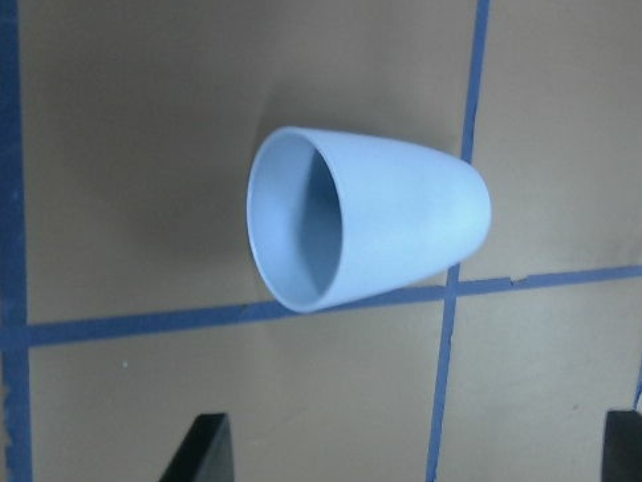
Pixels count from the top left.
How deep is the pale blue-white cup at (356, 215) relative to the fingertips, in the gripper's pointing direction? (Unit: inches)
4.4 in
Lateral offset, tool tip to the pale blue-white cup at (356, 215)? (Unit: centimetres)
left 2.1 cm
